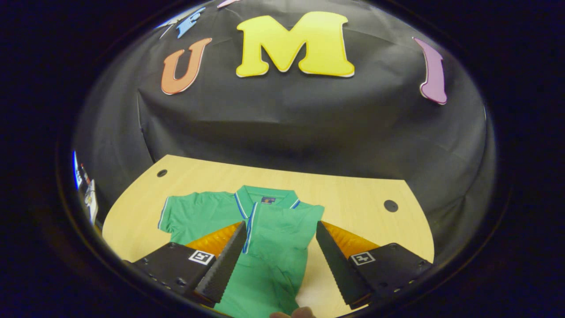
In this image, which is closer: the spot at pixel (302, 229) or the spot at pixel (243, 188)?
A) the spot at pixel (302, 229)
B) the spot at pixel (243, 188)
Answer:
A
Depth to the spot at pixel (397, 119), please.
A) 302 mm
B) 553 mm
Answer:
A
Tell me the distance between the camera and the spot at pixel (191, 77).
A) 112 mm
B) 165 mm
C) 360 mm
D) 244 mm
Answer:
C
